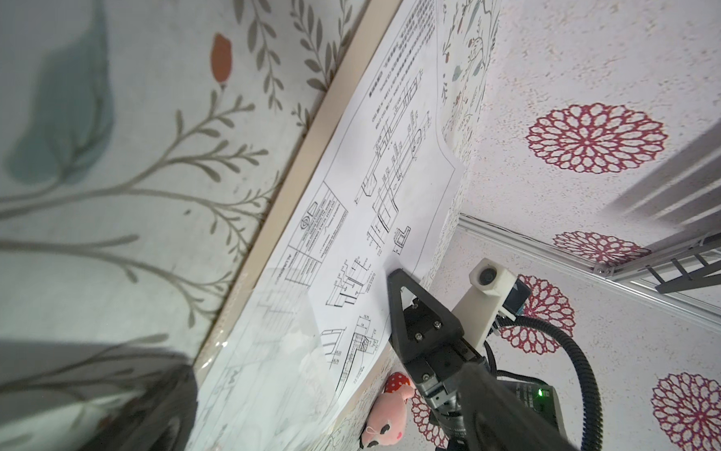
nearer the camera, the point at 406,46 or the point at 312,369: point at 406,46
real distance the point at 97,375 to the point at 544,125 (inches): 23.6
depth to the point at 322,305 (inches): 6.7
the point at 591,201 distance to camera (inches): 24.0
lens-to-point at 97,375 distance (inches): 2.4
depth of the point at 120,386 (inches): 2.7
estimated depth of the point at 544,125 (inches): 19.4
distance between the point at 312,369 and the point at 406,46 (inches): 8.0
